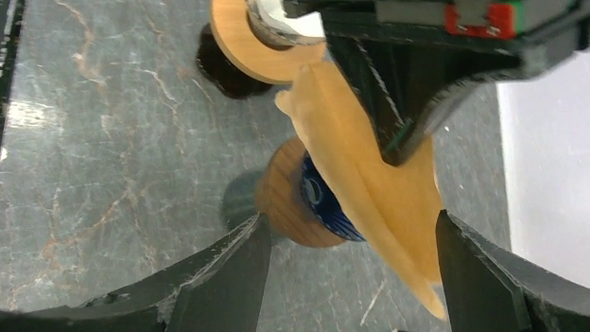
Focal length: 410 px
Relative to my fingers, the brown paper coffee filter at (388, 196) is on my right.
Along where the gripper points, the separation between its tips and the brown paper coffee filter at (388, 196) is 0.038 meters.
